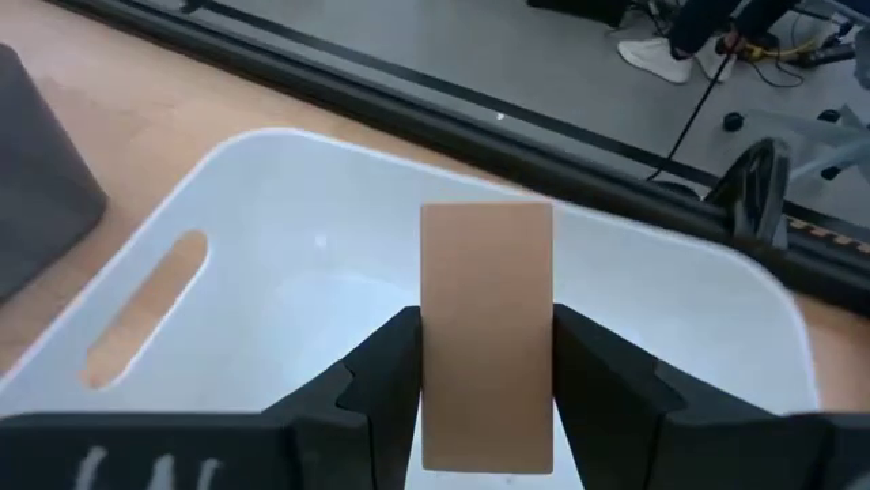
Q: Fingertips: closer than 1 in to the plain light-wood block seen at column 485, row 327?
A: Yep.
